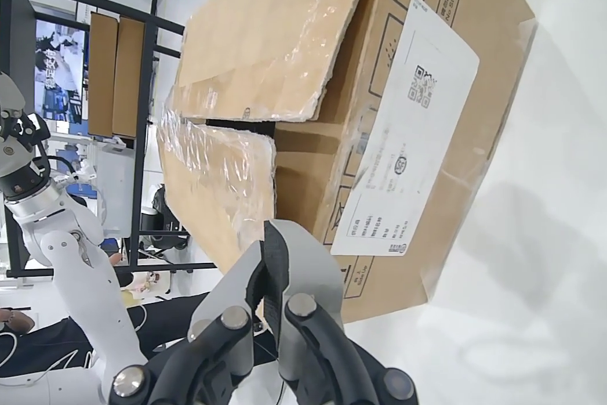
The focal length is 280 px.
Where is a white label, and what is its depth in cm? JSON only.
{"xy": [409, 141], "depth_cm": 16.1}
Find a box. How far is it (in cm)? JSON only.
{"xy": [283, 64], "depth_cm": 15.3}
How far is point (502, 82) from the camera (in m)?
0.187
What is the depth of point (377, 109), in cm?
13.9
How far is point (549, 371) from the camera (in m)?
0.182
